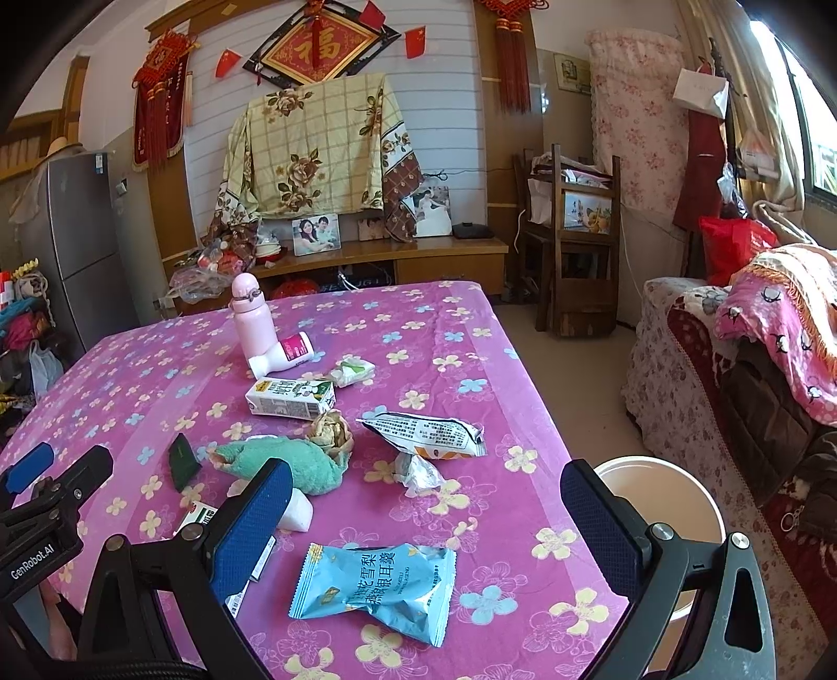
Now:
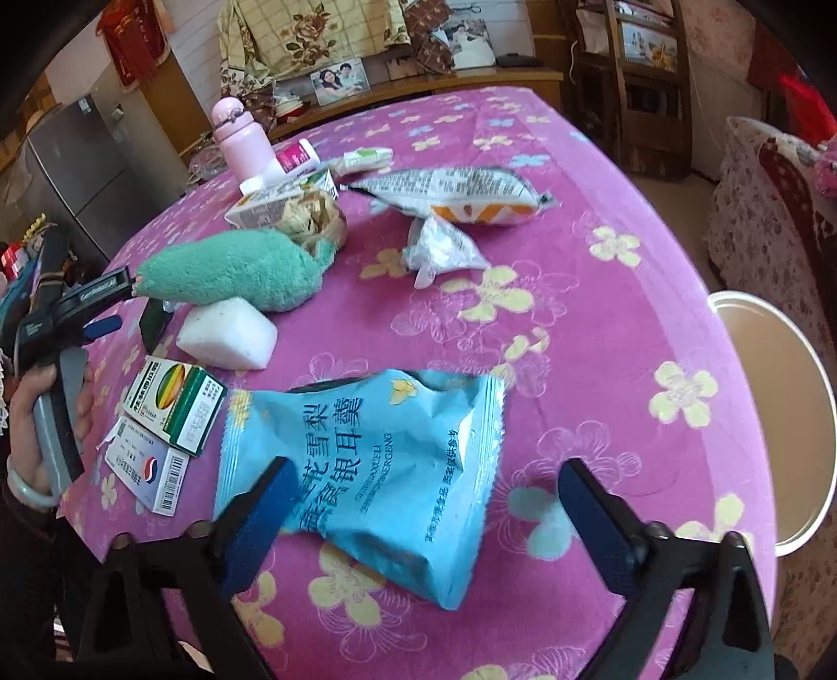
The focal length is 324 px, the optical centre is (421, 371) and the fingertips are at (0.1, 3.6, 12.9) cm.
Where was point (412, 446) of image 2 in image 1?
[418, 572]
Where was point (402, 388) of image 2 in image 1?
[412, 550]
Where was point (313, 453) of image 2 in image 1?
[364, 577]
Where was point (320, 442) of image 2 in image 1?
[369, 571]
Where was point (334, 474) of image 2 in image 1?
[377, 585]
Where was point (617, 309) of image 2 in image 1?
[518, 502]
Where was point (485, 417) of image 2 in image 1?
[448, 564]
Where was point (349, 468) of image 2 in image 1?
[385, 582]
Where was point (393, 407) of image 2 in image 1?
[409, 557]
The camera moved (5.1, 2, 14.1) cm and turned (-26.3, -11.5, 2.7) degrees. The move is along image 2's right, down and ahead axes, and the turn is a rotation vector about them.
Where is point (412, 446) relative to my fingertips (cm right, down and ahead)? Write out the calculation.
Same point in image 1: (418, 572)
Lens distortion: large, but it mostly cancels out here
With the camera's turn undone = (418, 572) rotated by (26.3, 11.5, -2.7) degrees = (485, 402)
Shift in x = 485 − 412 = 73 px
Pixels from centre = 485 − 421 = 64 px
Depth = (focal length × move right − pixels from centre × move ahead) ÷ shift = (324 × 5.1 − 64 × 14.1) ÷ 73 = (1652.4 − 902.4) ÷ 73 = 750 ÷ 73 = 10.3 cm
Right of the camera = (x − centre x) × depth ÷ focal length = (412 − 421) × 10.3 ÷ 324 = -0.3 cm
Down from the camera = (y − centre y) × depth ÷ focal length = (446 − 371) × 10.3 ÷ 324 = 2.4 cm
Offset = (right, down, depth) − fingertips = (-0.3, 2.4, 10.3) − (0.1, 3.6, 12.9) = (-0.4, -1.2, -2.6) cm
If I closed now, would that point be between the fingertips? no
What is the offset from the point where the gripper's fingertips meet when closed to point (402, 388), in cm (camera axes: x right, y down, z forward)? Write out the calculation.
Same point in image 1: (412, 550)
Lens distortion: large, but it mostly cancels out here
With the camera's turn undone = (412, 550) rotated by (26.3, 11.5, -2.7) degrees = (480, 386)
Shift in x = 480 − 402 = 78 px
Pixels from centre = 480 − 421 = 59 px
Depth = (focal length × move right − pixels from centre × move ahead) ÷ shift = (324 × 5.1 − 59 × 14.1) ÷ 78 = (1652.4 − 831.9) ÷ 78 = 820.5 ÷ 78 = 10.5 cm
Right of the camera = (x − centre x) × depth ÷ focal length = (402 − 421) × 10.5 ÷ 324 = -0.6 cm
Down from the camera = (y − centre y) × depth ÷ focal length = (388 − 371) × 10.5 ÷ 324 = 0.6 cm
Offset = (right, down, depth) − fingertips = (-0.6, 0.6, 10.5) − (0.1, 3.6, 12.9) = (-0.7, -3.0, -2.4) cm
If I closed now, would that point be between the fingertips? no
